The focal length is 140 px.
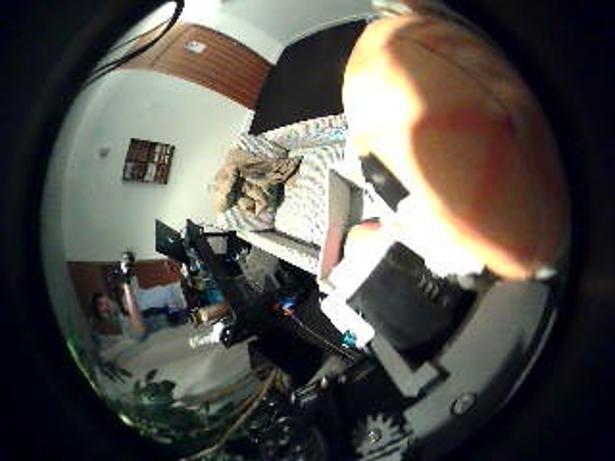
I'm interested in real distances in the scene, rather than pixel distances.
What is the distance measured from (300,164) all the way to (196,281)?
3.611ft

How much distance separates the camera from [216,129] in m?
1.695

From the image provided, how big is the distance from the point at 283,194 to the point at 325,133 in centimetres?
48.1

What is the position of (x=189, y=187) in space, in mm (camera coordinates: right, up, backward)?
(-1631, 555, -1649)

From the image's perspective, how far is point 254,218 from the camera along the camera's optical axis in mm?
911

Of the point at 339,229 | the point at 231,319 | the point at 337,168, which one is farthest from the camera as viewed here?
the point at 231,319

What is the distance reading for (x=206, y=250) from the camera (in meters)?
0.877

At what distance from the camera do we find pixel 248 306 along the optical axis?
653 millimetres

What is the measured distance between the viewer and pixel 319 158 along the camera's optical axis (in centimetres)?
82.1

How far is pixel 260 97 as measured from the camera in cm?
203.0

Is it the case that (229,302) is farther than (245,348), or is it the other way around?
(245,348)

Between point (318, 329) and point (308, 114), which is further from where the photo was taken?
point (308, 114)

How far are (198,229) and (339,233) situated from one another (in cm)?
122.3

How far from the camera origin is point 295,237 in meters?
0.925

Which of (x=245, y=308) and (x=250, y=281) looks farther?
(x=250, y=281)

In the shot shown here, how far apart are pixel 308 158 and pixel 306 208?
12.71 inches

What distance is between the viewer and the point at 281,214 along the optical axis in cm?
99.0

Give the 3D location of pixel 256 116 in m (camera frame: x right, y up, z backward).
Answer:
(-0.841, 1.905, -2.034)

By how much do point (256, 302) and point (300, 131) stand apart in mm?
970

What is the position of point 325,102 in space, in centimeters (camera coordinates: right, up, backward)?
(22.9, 140.3, -130.8)

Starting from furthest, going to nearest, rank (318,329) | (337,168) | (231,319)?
(318,329)
(231,319)
(337,168)

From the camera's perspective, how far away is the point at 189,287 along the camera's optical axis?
0.883 meters

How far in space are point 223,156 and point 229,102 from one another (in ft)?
3.062
